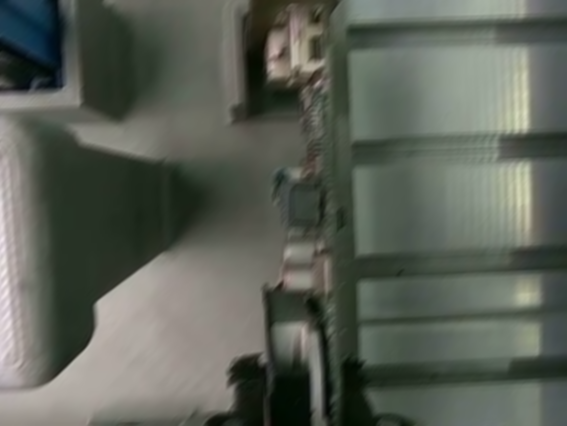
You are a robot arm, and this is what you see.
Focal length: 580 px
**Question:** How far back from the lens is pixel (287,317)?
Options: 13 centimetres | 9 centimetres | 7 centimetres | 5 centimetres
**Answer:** 13 centimetres

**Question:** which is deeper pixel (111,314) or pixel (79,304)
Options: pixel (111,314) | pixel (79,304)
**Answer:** pixel (111,314)

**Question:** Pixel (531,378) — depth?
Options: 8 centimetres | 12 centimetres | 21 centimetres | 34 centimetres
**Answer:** 21 centimetres

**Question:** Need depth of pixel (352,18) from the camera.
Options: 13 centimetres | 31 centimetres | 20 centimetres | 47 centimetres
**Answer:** 20 centimetres

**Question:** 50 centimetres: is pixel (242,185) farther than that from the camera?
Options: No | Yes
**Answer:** No

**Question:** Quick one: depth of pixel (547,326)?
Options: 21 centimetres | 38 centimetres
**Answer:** 21 centimetres

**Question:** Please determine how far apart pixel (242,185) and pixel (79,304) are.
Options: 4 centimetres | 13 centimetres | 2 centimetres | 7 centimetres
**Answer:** 13 centimetres

